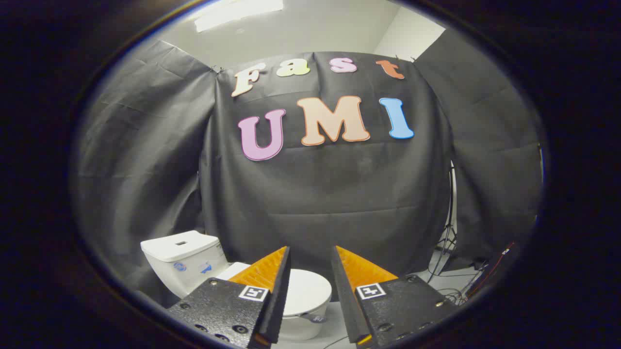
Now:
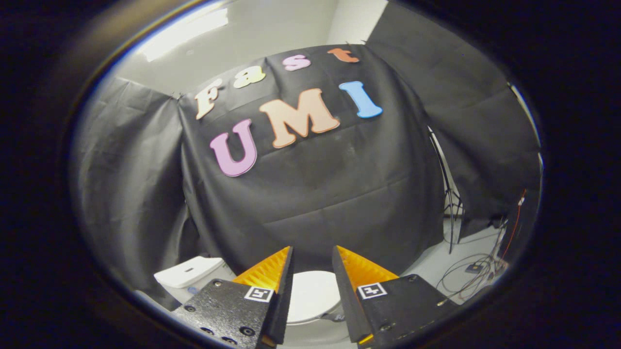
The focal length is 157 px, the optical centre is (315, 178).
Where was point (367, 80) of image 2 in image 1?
[407, 100]
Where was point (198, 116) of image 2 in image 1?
[233, 94]
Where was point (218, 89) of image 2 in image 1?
[260, 72]
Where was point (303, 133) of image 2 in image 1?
[333, 137]
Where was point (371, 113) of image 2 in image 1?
[402, 134]
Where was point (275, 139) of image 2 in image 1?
[305, 136]
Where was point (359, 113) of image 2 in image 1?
[391, 132]
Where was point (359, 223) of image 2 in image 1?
[359, 235]
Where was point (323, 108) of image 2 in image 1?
[358, 117]
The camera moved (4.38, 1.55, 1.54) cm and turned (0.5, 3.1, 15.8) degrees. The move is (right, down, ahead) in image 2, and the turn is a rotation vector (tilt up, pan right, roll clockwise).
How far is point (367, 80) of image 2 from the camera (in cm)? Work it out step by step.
Same point in image 1: (407, 100)
Lens distortion: too large to triangulate
Estimated depth ≈ 69.7 cm
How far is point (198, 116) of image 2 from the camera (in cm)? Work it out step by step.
Same point in image 1: (233, 94)
Lens distortion: too large to triangulate
Estimated depth ≈ 76.5 cm
